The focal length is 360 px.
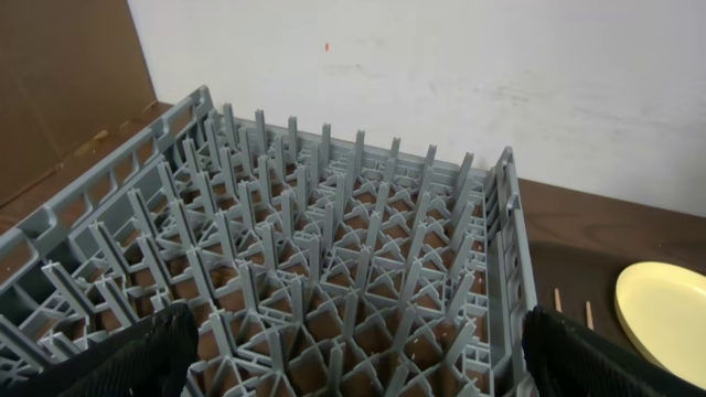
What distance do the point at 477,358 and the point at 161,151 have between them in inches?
18.73

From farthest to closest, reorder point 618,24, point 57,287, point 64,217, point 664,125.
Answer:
point 664,125
point 618,24
point 64,217
point 57,287

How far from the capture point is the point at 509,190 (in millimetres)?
452

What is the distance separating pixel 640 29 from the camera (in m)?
0.455

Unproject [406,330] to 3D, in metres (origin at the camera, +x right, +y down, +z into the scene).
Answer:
(0.052, 0.136, 0.371)

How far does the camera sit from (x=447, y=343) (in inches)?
15.05

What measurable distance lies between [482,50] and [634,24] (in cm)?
18.4

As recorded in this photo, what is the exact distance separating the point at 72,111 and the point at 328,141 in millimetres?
398

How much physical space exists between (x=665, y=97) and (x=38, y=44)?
86.6 cm

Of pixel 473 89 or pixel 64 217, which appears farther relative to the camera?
pixel 473 89

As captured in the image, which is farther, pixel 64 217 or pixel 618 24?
pixel 618 24

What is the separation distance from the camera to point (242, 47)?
60.1 cm

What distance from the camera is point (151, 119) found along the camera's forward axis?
67.4 centimetres

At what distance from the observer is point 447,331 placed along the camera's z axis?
395mm

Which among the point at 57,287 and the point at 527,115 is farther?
the point at 527,115

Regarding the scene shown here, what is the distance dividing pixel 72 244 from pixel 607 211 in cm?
75.0

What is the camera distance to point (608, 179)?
1.934 ft

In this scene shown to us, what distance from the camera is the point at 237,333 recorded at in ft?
1.202

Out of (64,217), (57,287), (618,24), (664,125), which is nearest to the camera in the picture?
(57,287)

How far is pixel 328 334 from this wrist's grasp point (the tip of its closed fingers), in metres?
0.305

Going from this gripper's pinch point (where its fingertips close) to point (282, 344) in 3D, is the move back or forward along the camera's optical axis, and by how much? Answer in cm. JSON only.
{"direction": "forward", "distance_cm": 24.9}

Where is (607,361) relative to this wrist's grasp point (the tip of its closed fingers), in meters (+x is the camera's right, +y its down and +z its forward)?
(0.048, -0.004, -0.029)

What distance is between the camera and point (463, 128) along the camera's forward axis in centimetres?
59.5

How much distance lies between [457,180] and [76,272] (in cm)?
50.8

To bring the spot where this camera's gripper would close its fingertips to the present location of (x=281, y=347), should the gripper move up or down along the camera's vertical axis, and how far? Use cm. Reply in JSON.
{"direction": "down", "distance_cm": 10.8}

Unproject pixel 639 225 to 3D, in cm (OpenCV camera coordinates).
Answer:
(45.1, 4.2, 56.5)

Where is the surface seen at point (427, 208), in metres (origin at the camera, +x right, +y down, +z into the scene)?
(0.104, 0.014, 0.520)
